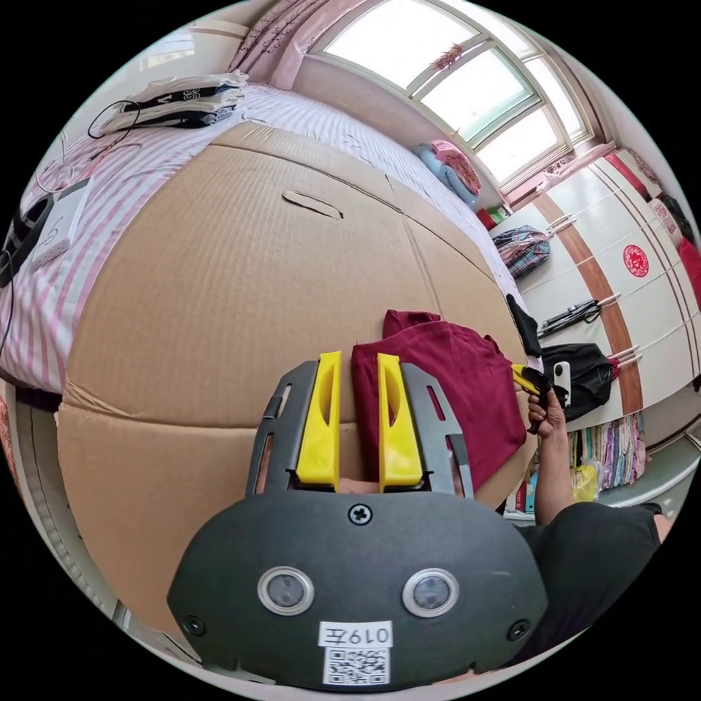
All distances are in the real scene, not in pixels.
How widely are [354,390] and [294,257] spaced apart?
9.66 inches

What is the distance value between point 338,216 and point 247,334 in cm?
37.7

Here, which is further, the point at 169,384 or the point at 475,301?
the point at 475,301

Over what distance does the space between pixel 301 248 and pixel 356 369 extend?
242mm

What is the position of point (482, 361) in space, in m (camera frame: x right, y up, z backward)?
(0.375, -0.013, -0.531)

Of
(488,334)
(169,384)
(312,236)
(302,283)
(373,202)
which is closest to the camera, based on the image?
(169,384)

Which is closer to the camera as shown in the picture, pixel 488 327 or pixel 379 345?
pixel 379 345

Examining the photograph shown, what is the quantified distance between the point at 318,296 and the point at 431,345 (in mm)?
243

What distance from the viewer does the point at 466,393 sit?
41.8cm

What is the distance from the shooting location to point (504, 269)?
1696 millimetres

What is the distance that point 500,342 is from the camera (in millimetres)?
743

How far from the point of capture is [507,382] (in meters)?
0.584

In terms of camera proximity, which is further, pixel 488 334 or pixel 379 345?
pixel 488 334

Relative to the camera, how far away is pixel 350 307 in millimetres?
352

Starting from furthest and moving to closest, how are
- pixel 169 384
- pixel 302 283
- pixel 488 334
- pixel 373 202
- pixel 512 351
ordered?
1. pixel 512 351
2. pixel 488 334
3. pixel 373 202
4. pixel 302 283
5. pixel 169 384

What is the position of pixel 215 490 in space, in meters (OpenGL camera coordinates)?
(-0.150, -0.146, -0.166)

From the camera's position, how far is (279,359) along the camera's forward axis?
258 mm

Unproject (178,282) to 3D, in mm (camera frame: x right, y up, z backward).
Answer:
(-239, 101, -209)

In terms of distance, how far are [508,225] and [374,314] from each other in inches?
157.41

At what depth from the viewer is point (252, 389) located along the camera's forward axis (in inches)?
8.97

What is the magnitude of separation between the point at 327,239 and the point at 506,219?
4107 millimetres

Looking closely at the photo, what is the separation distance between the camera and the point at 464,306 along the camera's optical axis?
0.628m

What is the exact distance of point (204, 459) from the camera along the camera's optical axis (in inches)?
6.77
